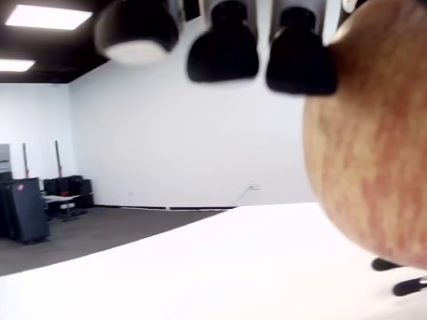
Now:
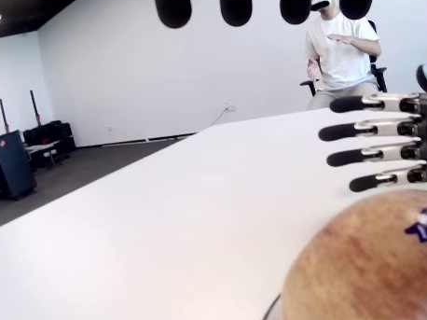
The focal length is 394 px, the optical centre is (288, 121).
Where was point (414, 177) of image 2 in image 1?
out of view
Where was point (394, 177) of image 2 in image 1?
out of view
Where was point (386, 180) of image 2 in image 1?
out of view
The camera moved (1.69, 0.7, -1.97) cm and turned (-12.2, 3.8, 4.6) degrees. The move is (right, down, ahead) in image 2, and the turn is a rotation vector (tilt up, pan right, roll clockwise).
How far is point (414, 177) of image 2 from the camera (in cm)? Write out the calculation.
Same point in image 1: out of view, so can't triangulate
Estimated depth ≈ 27.0 cm
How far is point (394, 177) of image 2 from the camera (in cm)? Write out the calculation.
Same point in image 1: out of view, so can't triangulate
Estimated depth ≈ 27.1 cm
